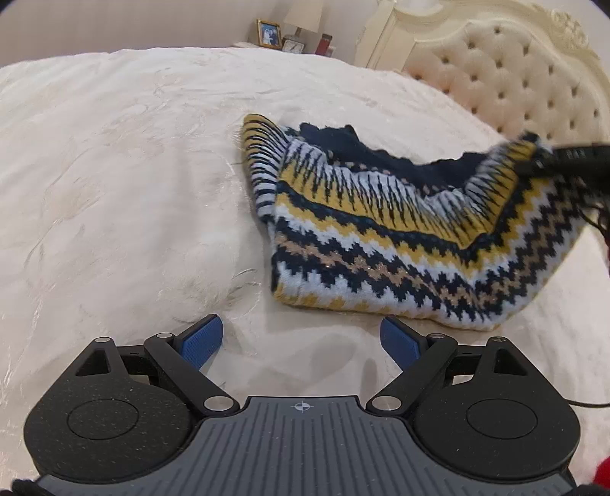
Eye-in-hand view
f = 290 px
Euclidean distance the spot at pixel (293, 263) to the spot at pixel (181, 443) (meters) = 0.107
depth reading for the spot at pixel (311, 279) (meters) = 0.143
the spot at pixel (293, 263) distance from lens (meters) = 0.145
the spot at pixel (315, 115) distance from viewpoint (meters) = 0.376
